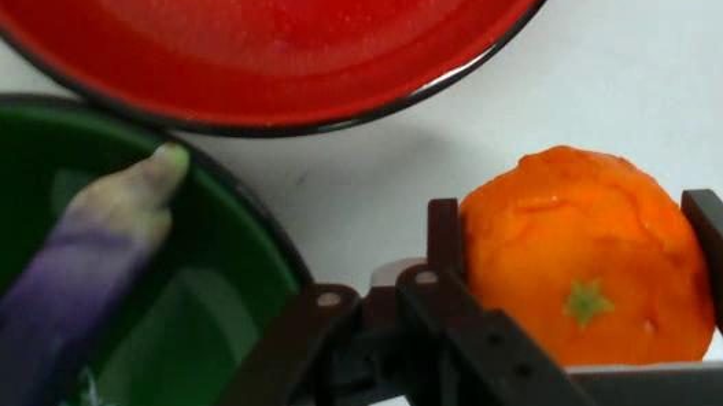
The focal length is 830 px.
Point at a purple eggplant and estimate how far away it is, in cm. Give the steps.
Position in the image: (77, 279)
Opposite edges: (25, 266), (108, 319)
Span in the image = sqrt((108 - 25)**2 + (319 - 266)**2) = 98 px
True span ~ 3.0 cm
Depth = focal length * true span / span in the image = 830 * 3.0 / 98 = 25.4 cm
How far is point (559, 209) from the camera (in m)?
0.169
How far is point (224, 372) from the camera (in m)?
0.293
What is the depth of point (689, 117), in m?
0.325
